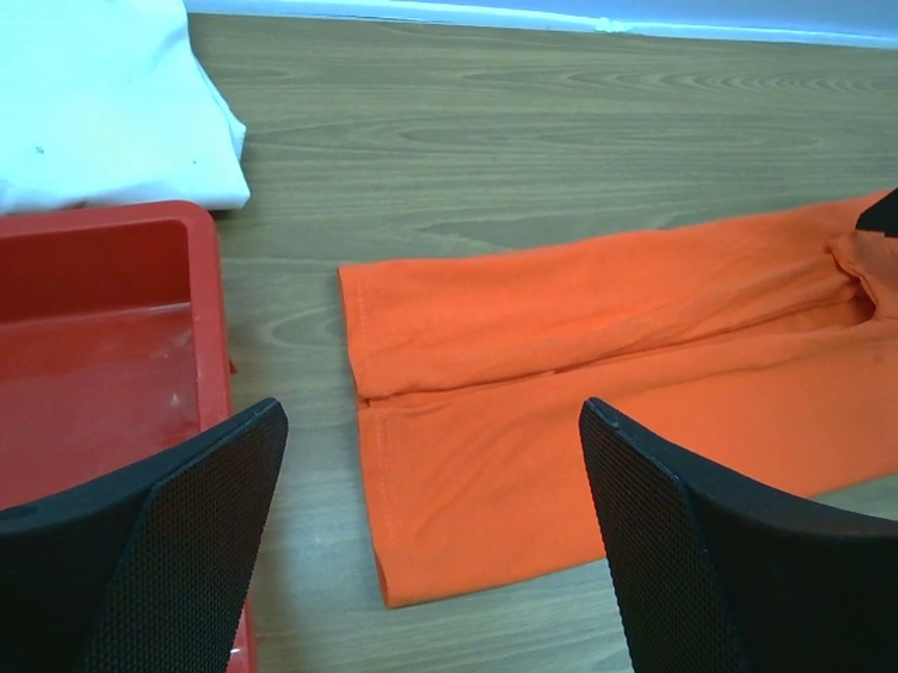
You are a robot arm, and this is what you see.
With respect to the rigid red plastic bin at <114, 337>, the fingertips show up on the right side of the frame.
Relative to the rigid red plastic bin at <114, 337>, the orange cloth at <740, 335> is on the right in the image.
